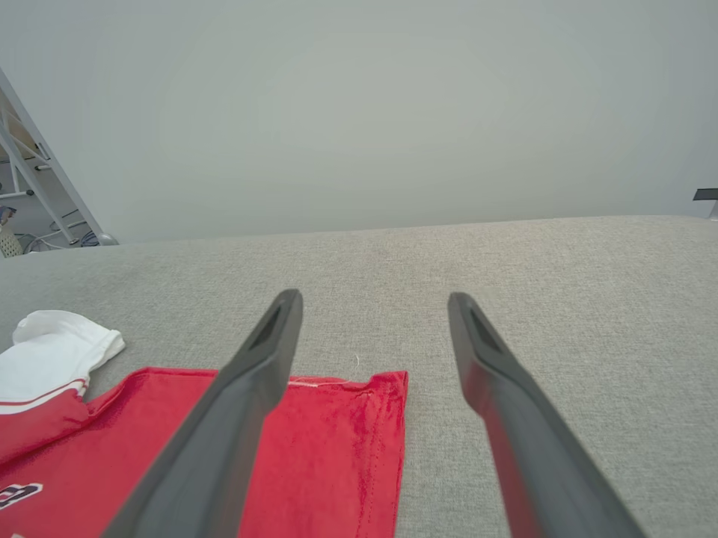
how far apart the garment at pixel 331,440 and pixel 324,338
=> It's about 87 mm.
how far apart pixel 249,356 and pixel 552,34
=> It's about 559 mm.
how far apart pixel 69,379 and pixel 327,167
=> It's about 459 mm.
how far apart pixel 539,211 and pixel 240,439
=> It's about 639 mm.
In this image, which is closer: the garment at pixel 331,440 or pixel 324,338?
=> The garment at pixel 331,440 sits closer.
